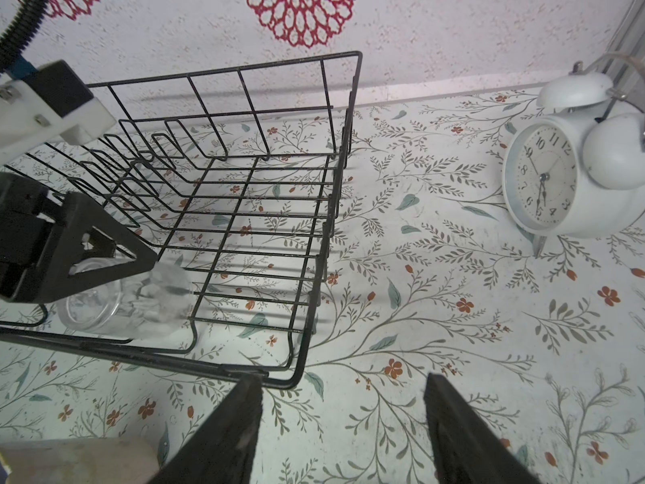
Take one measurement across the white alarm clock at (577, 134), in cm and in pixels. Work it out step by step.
True size ≈ 12.9 cm
Edges: (558, 77), (610, 234)
Size in the image = √((610 − 558)² + (234 − 77)²) = 165 px
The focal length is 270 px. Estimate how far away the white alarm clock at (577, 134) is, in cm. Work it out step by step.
Depth = focal length × true size / size in the image = 270 × 12.9 / 165 = 21.1 cm
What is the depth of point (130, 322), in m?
0.238
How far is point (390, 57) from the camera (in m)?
0.444
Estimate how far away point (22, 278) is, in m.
0.161
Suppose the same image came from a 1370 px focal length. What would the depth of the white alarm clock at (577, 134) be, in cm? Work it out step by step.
Depth = focal length × true size / size in the image = 1370 × 12.9 / 165 = 107.1 cm
